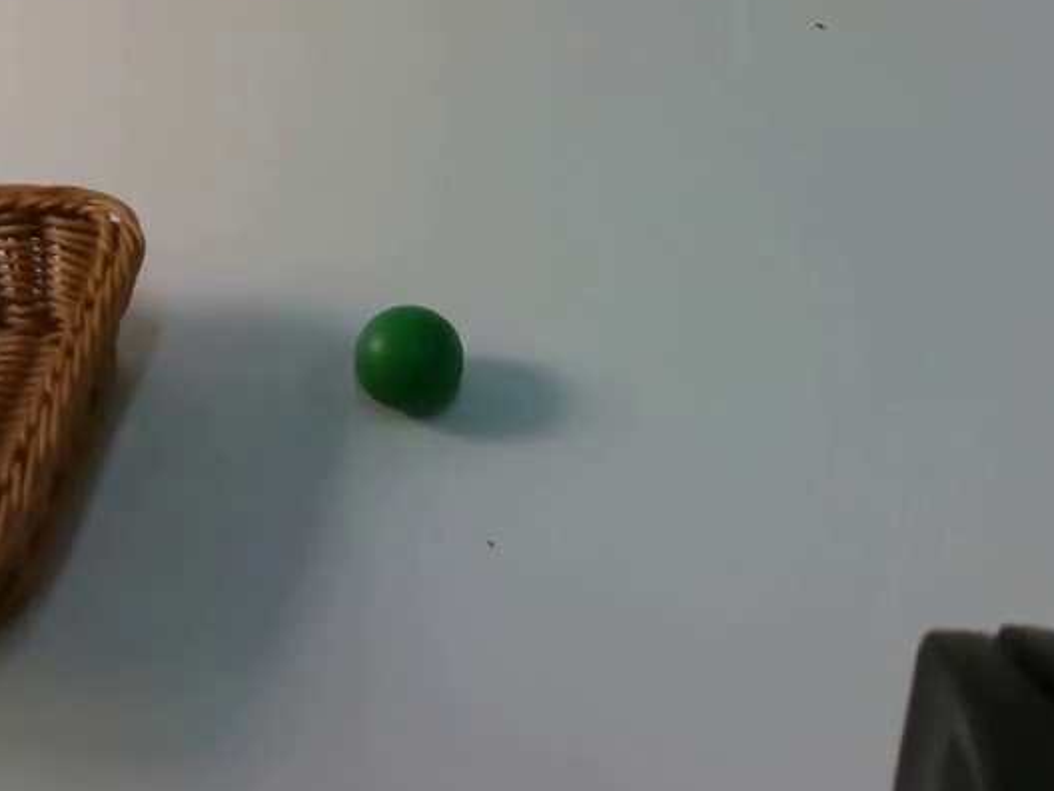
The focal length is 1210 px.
Please work out how wide the ball is. Use a full sentence.
=> The span of the ball from edge to edge is 4.4cm.
Where along the depth axis is the ball, counting from the camera? Use a full sentence.
=> Measured from the camera, the ball is 47.6cm away.
